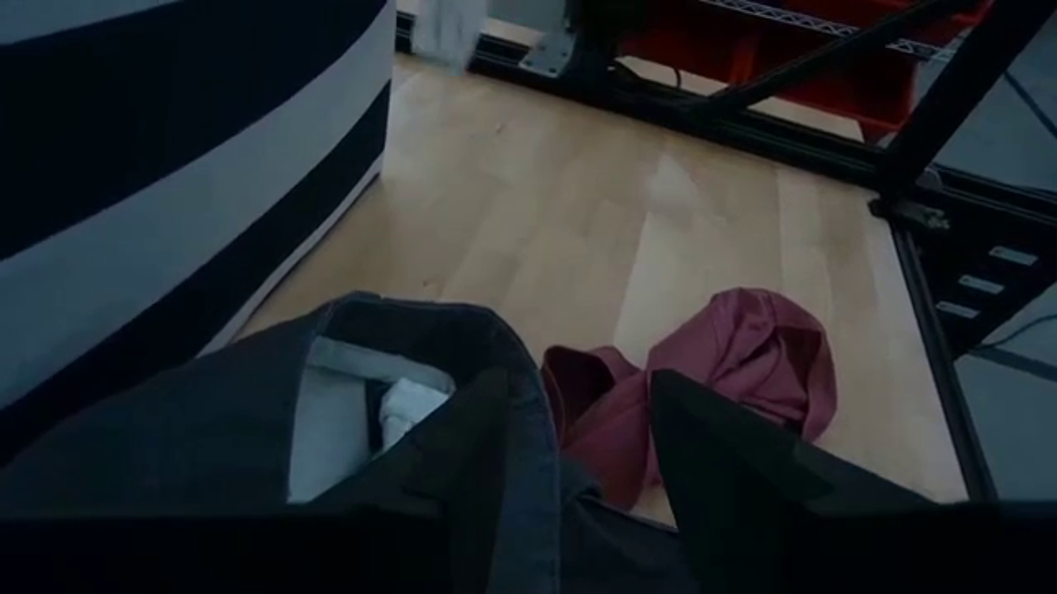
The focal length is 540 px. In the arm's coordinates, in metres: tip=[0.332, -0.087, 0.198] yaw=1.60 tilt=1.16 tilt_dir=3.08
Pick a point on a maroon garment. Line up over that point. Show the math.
Maroon garment: pixel (750, 347)
Where the gripper would land: below the image
Gap right in the image: about 0.161 m
Gap up in the image: about 0.158 m
Image right, in the arm's axes = (cos(yaw), sin(yaw)) = (cos(1.60), sin(1.60)) = (-0.029, 1.000)
Image up, in the arm's axes = (-sin(yaw), cos(yaw)) = (-1.000, -0.029)
Move = gap right * image right + gap up * image up = 0.161 * (-0.029, 1.000) + 0.158 * (-1.000, -0.029) = (-0.163, 0.156) m
New position = tip + move = (0.332, -0.087) + (-0.163, 0.156) = (0.169, 0.069) m
Distance to move = sqrt((-0.163)^2 + 0.156^2) = 0.226 m
Lined up already (within 0.02 m)? 0.226 >= 0.02, so no
